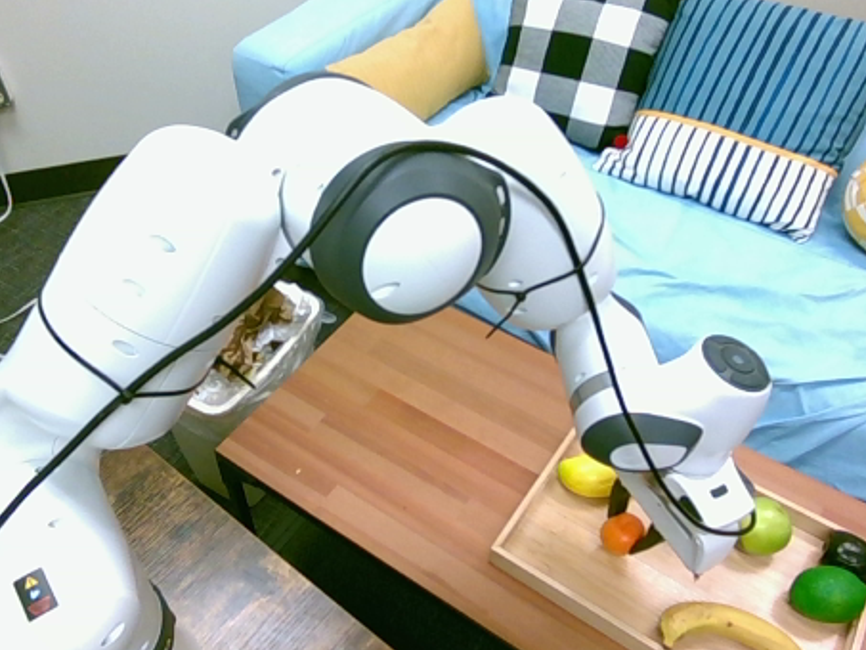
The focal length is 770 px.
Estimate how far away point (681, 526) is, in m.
0.850
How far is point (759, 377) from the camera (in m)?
0.708
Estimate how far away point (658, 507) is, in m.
0.878
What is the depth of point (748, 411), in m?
0.718
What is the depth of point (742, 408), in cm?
71.3
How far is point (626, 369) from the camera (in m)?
0.744
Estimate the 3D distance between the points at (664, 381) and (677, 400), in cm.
2.1
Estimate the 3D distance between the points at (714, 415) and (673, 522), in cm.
19.5
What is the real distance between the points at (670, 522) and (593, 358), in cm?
24.2
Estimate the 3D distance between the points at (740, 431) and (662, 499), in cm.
16.2
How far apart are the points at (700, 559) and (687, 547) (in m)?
0.022
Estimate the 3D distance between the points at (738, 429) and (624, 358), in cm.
12.4
